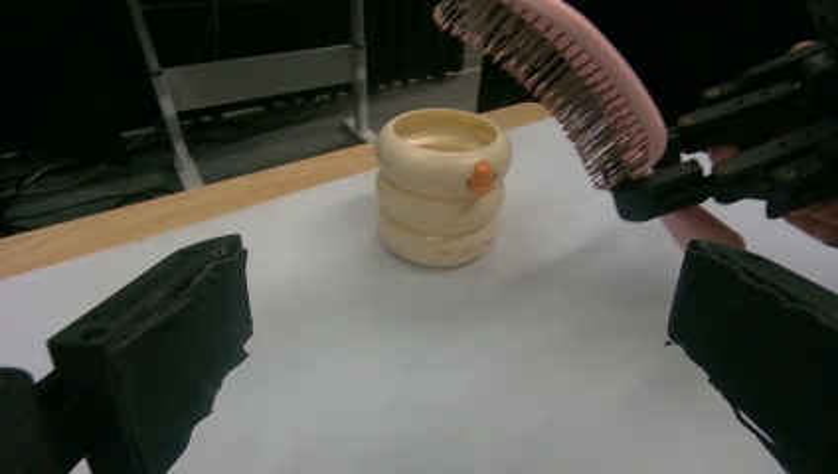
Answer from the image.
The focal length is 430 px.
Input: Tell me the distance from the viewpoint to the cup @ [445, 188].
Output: 29.5 centimetres from the camera.
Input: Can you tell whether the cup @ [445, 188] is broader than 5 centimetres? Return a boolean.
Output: true
